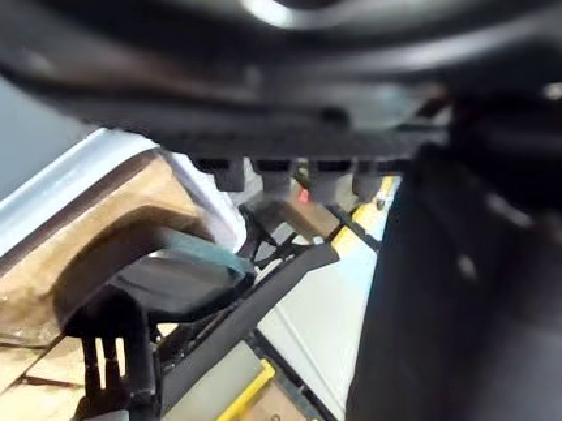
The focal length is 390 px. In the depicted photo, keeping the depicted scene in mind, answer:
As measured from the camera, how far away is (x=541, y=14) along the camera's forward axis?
0.144 feet

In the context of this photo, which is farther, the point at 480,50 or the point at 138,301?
the point at 138,301

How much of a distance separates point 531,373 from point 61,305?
1.365 feet

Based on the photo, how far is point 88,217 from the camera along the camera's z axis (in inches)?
13.20

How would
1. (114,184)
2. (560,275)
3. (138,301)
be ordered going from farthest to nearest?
(138,301) > (114,184) > (560,275)

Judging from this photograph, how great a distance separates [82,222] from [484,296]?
34.7cm

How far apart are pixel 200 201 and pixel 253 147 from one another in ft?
1.162

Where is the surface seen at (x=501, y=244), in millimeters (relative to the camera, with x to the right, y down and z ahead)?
(25, 4, 43)

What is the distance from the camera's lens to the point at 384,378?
0.059 m

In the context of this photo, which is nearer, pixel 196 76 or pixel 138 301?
pixel 196 76

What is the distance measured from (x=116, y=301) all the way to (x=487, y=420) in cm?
42.5

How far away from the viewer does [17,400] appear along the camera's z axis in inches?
19.00

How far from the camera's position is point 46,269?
347mm

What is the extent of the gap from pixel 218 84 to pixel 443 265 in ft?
0.125

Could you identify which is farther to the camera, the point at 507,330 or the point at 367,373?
the point at 367,373

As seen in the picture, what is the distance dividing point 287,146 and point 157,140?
0.024 meters

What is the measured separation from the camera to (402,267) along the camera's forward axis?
0.056 metres

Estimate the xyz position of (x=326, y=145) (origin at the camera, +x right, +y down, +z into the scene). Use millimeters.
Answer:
(8, -11, 66)

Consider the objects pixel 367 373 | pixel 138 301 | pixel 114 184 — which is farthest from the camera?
pixel 138 301

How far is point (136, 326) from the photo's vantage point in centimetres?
42.7

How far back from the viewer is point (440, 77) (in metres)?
0.049

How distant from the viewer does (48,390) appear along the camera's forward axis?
51.5 cm

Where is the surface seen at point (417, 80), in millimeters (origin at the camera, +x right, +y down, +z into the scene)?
(17, -17, 49)
